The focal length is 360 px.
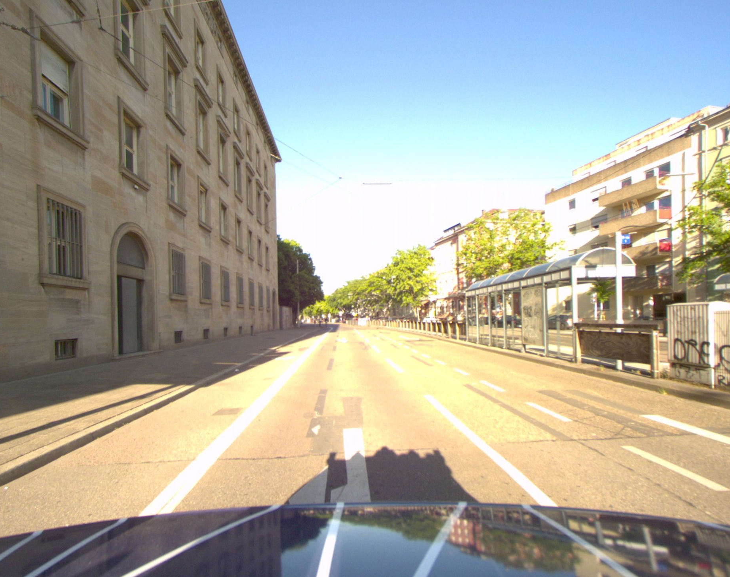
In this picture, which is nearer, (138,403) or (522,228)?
(138,403)

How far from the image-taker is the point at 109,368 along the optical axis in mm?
10289

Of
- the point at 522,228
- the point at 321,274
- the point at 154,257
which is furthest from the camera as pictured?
the point at 321,274

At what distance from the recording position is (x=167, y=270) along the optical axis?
14975 millimetres

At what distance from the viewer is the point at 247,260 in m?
27.8

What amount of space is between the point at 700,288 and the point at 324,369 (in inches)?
1318

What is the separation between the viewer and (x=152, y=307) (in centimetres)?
1356

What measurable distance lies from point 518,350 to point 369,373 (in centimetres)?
711

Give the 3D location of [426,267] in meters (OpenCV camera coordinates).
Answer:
(10.41, -3.52, 65.44)

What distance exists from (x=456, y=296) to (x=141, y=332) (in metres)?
56.9

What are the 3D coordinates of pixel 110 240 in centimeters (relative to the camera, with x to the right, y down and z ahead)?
(-826, -152, 1128)

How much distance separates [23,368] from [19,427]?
12.7 feet

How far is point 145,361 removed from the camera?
1204 cm

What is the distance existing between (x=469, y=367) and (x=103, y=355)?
1126cm

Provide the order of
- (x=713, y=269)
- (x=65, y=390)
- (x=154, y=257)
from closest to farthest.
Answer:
(x=65, y=390)
(x=154, y=257)
(x=713, y=269)

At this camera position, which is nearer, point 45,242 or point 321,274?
point 45,242

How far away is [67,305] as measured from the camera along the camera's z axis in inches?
364

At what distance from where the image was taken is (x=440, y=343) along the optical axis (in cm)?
1984

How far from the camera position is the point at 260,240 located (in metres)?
33.1

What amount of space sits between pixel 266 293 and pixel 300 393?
28.1 m

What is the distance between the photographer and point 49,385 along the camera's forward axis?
770 cm

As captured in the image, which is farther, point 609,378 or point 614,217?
point 614,217

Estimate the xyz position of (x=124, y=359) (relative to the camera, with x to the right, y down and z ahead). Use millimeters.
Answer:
(-8097, 2364, 11376)
